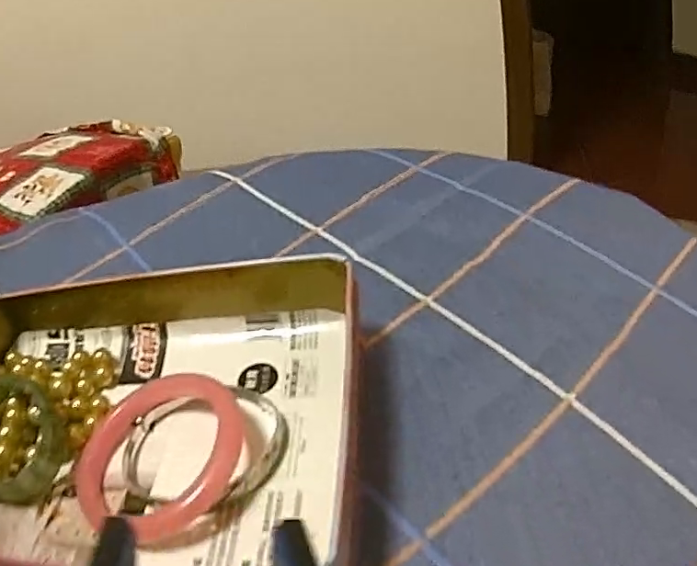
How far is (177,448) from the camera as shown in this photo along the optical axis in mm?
223

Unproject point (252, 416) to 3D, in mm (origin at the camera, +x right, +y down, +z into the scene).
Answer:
(-41, 57, 234)

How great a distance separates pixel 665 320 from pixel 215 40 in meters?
1.342

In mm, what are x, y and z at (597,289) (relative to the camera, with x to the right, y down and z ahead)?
(131, -2, 275)

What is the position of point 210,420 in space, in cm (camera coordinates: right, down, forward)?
(-6.0, 6.0, 23.4)

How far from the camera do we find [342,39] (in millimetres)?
1302

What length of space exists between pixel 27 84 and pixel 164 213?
57.40 inches

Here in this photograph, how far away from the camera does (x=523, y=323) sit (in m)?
0.264

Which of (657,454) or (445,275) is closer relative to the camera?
(657,454)

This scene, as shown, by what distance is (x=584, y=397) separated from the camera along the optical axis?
22.7 centimetres

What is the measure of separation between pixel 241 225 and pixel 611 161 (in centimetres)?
177.1

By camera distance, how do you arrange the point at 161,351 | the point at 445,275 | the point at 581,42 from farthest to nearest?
1. the point at 581,42
2. the point at 445,275
3. the point at 161,351

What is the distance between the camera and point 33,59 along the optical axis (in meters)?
1.389

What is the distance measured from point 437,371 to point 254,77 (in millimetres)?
1307

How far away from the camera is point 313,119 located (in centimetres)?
145.6

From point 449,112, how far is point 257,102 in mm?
493

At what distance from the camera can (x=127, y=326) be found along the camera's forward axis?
27.5cm

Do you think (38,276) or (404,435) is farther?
(38,276)

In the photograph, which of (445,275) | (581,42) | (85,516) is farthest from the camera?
(581,42)

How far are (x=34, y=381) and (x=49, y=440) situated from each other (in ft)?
0.134

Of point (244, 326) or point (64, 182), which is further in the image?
point (64, 182)

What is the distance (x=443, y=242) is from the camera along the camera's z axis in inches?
12.55

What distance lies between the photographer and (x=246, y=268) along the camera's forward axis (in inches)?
9.80
